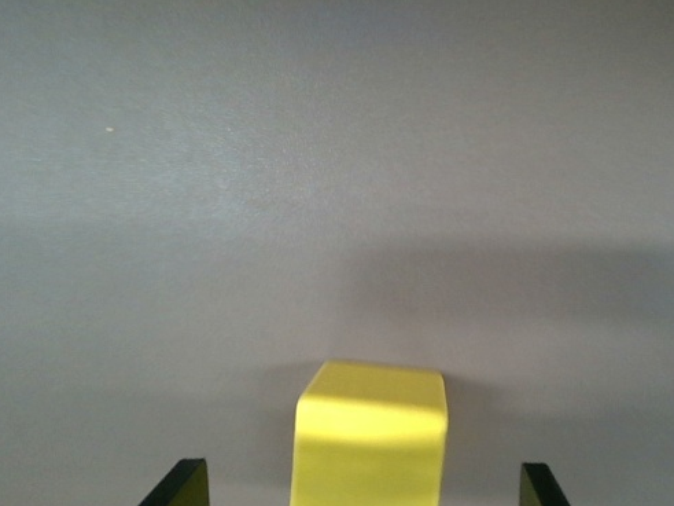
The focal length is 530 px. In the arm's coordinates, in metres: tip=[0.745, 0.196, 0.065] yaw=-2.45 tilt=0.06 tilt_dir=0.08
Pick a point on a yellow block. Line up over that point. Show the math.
Yellow block: pixel (369, 457)
Going straight down, the gripper lands at: (371, 469)
Error right in the image ~ 0.000 m
Error up in the image ~ 0.004 m
Image right, in the arm's axes = (cos(yaw), sin(yaw)) = (cos(-2.45), sin(-2.45)) = (-0.770, -0.638)
Image up, in the arm's axes = (-sin(yaw), cos(yaw)) = (0.638, -0.770)
Move = error right * image right + error up * image up = 0.000 * (-0.770, -0.638) + 0.004 * (0.638, -0.770) = (0.003, -0.003) m
Target = tip + move = (0.745, 0.196) + (0.003, -0.003) = (0.748, 0.193) m
Length of the move = sqrt(0.003**2 + (-0.003)**2) = 0.004 m
Lined up to begin with (within 0.02 m)? 0.004 < 0.02, so yes
